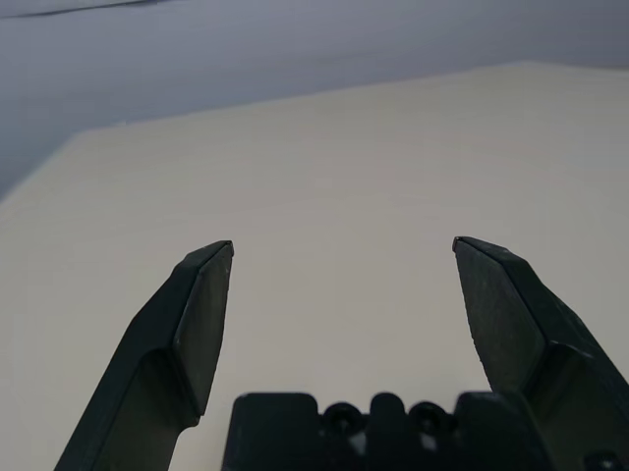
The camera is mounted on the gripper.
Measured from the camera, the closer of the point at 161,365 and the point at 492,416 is the point at 492,416.
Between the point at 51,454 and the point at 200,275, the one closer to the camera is the point at 200,275.
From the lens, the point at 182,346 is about 8.1 centimeters away.
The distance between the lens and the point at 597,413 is 6.6 centimeters.
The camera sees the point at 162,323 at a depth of 8.2 centimeters.
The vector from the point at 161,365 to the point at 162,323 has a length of 0.9 centimeters.
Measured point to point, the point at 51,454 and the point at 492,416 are 21.4 centimeters apart.
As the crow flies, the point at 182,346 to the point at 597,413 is 7.8 centimeters.
